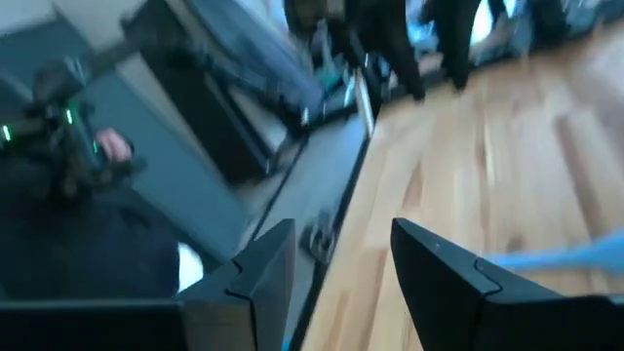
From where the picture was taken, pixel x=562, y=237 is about 32 centimeters away.
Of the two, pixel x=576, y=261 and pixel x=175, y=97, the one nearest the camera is pixel x=576, y=261.
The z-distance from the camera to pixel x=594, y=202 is 33 centimeters.
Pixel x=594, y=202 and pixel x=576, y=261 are 8 centimeters apart.
